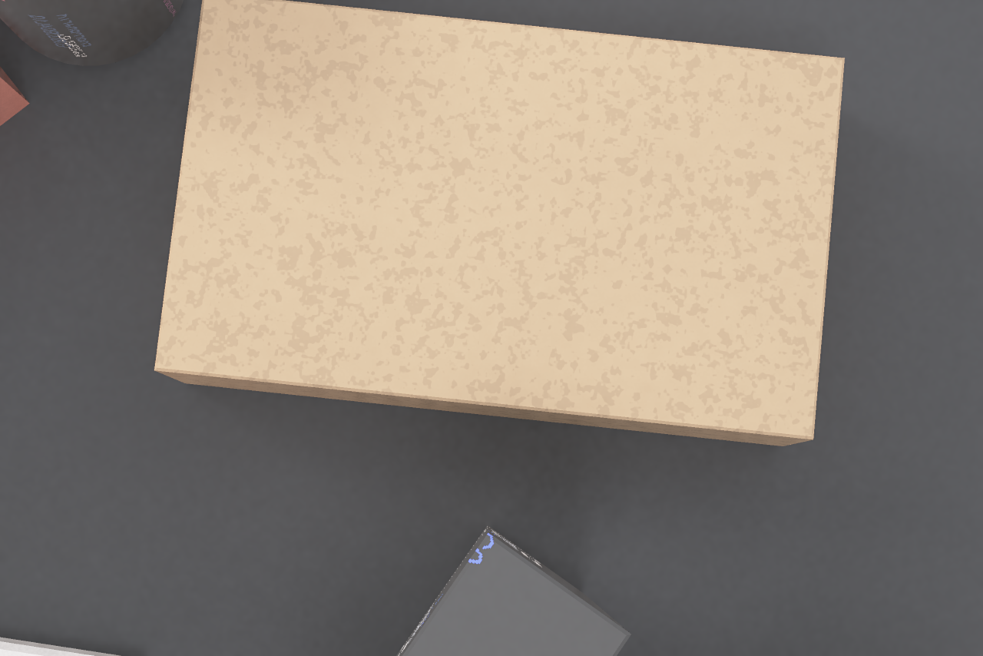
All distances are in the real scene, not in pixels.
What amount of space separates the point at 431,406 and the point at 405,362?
3.6cm

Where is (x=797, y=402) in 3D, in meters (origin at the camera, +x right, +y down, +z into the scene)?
(0.087, 0.021, 0.455)

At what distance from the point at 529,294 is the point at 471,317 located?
18 millimetres

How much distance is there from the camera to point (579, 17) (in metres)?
0.517

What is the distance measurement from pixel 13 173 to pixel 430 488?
167 millimetres

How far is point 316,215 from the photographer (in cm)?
46.0

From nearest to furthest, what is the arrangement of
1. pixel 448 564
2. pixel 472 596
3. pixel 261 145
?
pixel 472 596, pixel 261 145, pixel 448 564

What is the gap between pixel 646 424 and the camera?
18.30 inches

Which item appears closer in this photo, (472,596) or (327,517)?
(472,596)

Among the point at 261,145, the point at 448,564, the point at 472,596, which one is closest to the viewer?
the point at 472,596

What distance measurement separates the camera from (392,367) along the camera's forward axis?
1.495ft

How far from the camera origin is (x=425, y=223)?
1.510 ft

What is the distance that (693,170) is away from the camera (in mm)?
462

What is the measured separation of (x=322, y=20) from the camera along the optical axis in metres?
0.467

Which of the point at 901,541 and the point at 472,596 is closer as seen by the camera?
the point at 472,596

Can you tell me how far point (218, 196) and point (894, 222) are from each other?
21.3 cm

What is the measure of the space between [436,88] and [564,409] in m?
0.100

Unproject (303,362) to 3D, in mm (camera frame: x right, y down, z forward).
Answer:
(-54, 10, 456)

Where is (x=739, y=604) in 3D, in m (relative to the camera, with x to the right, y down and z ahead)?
(0.077, 0.086, 0.496)

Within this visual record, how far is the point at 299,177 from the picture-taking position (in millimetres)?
462

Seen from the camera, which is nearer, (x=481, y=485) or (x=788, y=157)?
(x=788, y=157)

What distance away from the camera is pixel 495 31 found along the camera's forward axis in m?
0.467

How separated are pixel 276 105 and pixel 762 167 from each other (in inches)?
5.60
